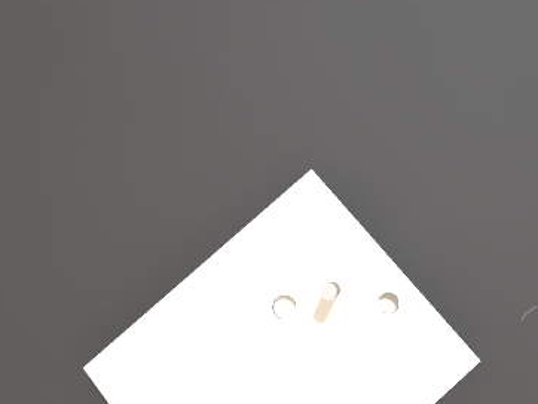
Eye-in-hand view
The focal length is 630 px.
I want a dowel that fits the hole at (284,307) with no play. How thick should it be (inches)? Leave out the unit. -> 0.3
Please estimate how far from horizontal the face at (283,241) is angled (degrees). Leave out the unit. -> 0
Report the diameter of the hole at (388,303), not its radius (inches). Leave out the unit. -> 0.3
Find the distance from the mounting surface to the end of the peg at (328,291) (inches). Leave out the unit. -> 0.8
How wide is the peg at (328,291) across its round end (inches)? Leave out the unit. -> 0.2
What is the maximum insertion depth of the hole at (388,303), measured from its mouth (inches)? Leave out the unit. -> 0.2
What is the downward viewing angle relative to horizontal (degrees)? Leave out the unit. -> 79
